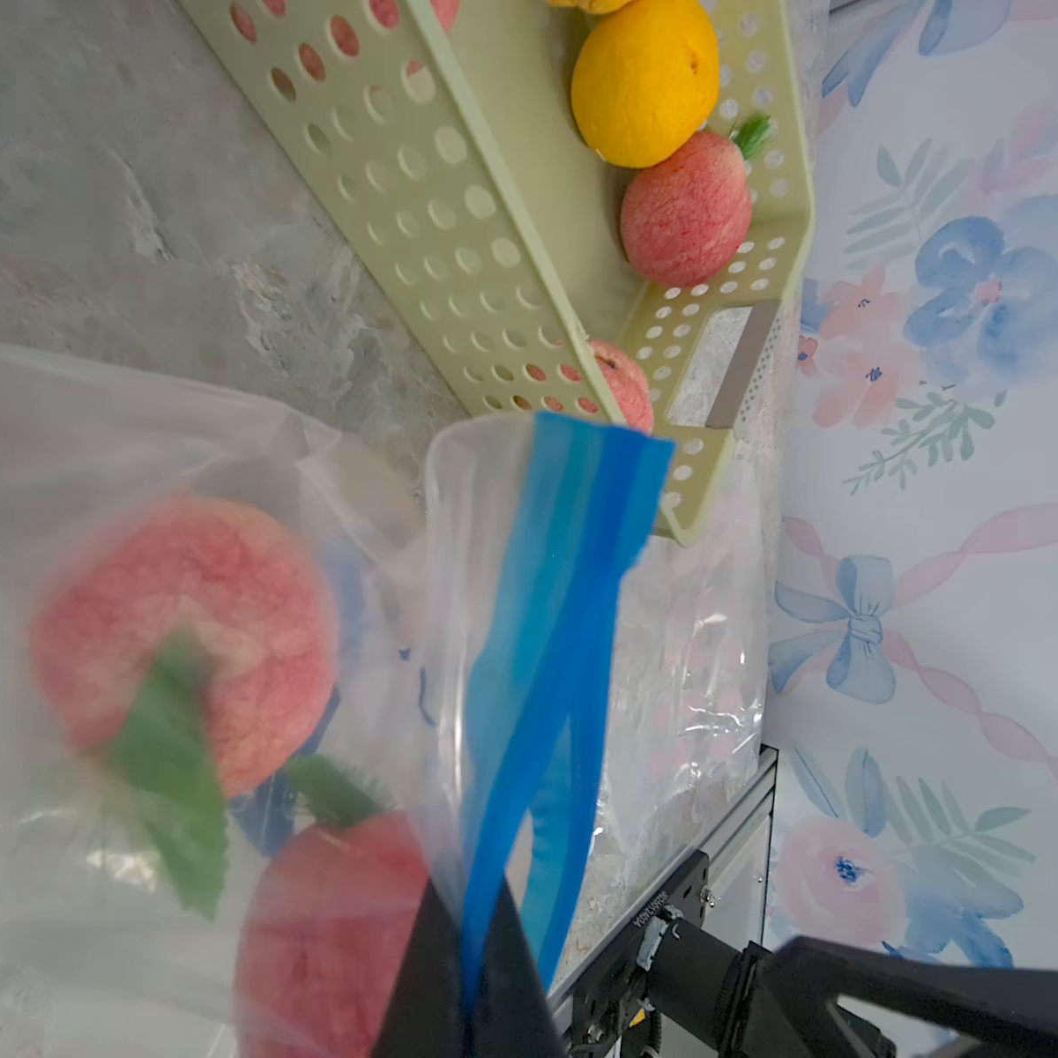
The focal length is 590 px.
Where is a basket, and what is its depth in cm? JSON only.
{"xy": [425, 130], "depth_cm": 15.3}
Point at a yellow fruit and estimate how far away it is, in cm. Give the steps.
Position in the image: (643, 85)
Opposite edges: (572, 84), (718, 84)
Size in the image = 718 - 572 = 146 px
Actual size: about 6.5 cm
Distance from the camera = focal length * actual size / size in the image = 590 * 6.5 / 146 = 26.3 cm
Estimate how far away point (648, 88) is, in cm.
25.2
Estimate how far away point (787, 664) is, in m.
0.65
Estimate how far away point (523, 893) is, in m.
0.07
